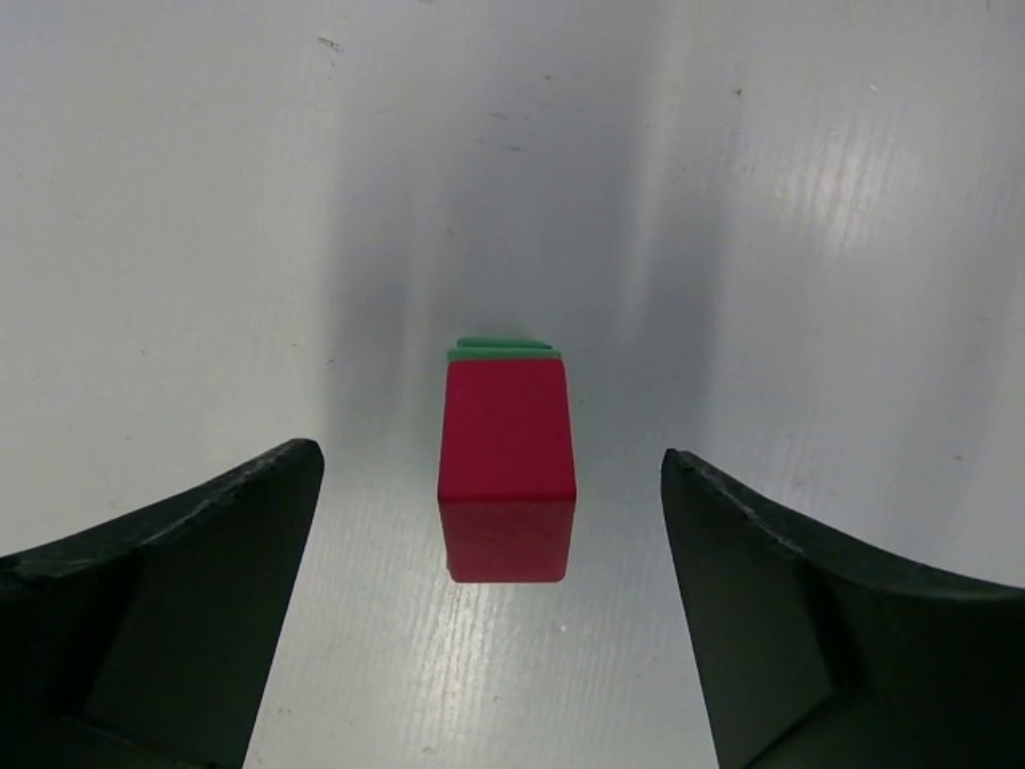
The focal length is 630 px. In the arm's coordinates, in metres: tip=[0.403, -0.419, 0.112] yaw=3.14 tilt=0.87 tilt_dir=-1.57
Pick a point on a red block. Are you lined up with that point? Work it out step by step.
Red block: pixel (506, 479)
Going straight down, the gripper lands at: (486, 460)
Gap right in the image ≈ 0.005 m
Gap up in the image ≈ -0.003 m
Image right, in the arm's axes = (cos(yaw), sin(yaw)) = (cos(3.14), sin(3.14)) = (-1.000, 0.002)
Image up, in the arm's axes = (-sin(yaw), cos(yaw)) = (-0.002, -1.000)
Move = gap right × image right + gap up × image up = 0.005 × (-1.000, 0.002) + (-0.003) × (-0.002, -1.000) = (-0.005, 0.003) m
Target = tip + move = (0.403, -0.419) + (-0.005, 0.003) = (0.398, -0.416) m
Distance to move = √((-0.005)² + 0.003²) = 0.006 m
Lined up (within 0.02 m)? 0.006 < 0.02, so yes
